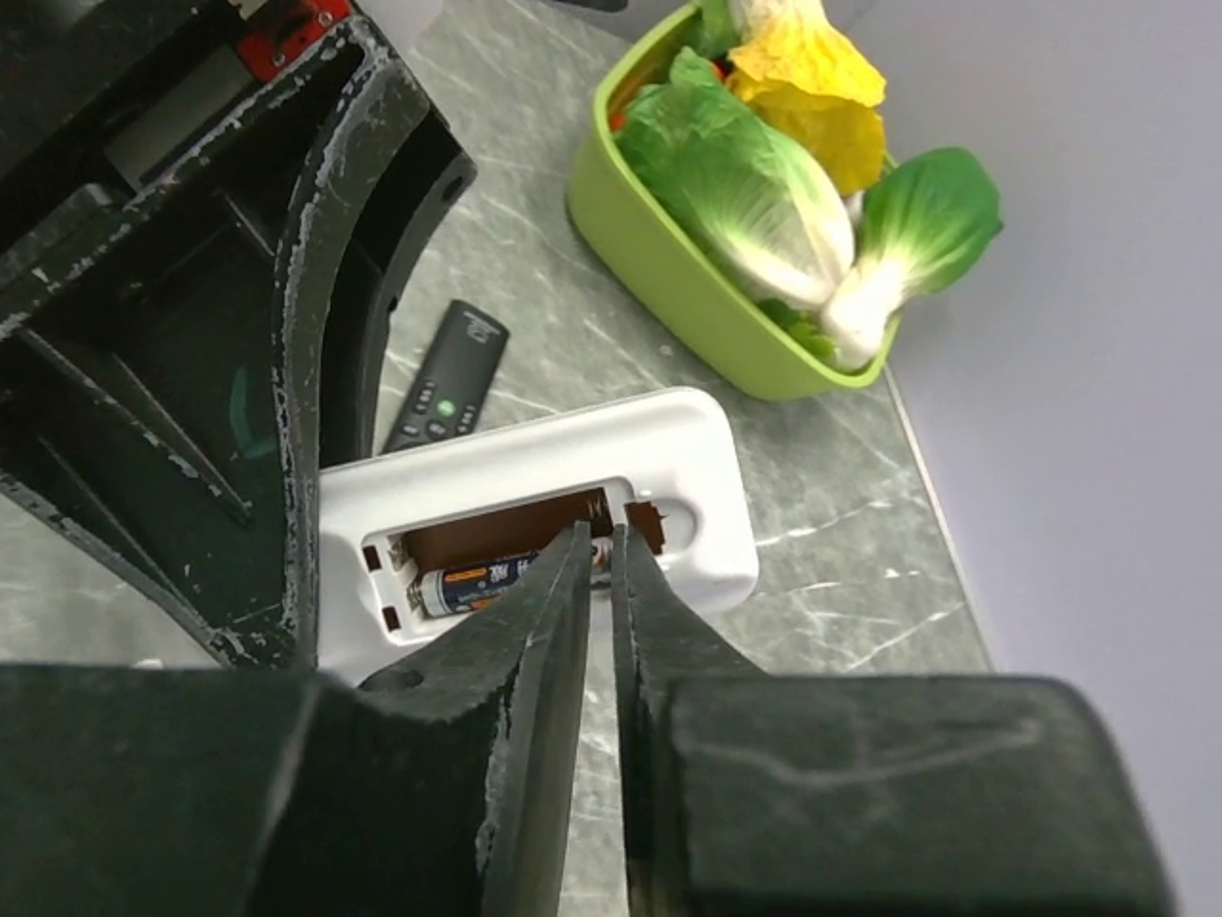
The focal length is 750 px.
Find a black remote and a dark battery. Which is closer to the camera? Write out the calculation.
Black remote: pixel (443, 405), depth: about 39.2 cm
Dark battery: pixel (461, 591), depth: about 16.1 cm
Comparison: 16.1 < 39.2
Answer: dark battery
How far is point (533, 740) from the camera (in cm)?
8.6
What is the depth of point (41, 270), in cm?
12.0
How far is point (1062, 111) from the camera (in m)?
0.62
